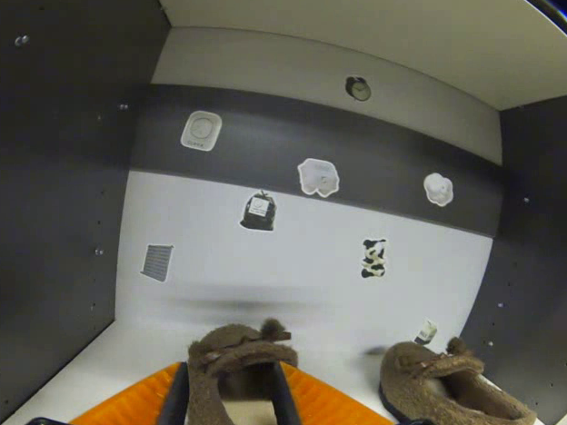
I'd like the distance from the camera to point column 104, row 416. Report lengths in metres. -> 0.061m
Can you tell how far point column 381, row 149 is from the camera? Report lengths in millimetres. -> 313mm
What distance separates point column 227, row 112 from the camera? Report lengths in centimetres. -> 29.3cm
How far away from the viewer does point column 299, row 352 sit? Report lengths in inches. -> 12.6in
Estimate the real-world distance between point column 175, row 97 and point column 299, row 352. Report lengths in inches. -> 14.6in
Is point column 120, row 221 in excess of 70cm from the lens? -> no
